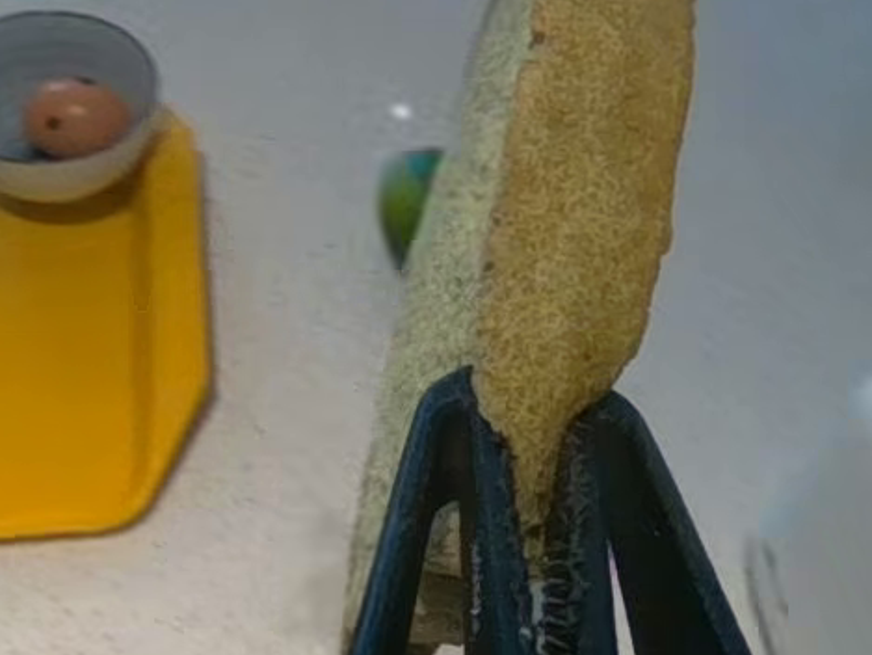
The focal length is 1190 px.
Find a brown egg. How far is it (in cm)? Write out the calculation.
Position in the image: (75, 116)
Edges: (25, 118), (131, 118)
Apparent size = 131 − 25 = 106 px
Real size ≈ 5.6 cm
Distance = focal length × real size / apparent size = 1190 × 5.6 / 106 = 62.9 cm
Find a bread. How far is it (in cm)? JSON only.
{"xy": [545, 224], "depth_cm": 10.2}
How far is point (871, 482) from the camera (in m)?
0.441
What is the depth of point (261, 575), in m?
0.552
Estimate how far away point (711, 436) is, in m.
0.614
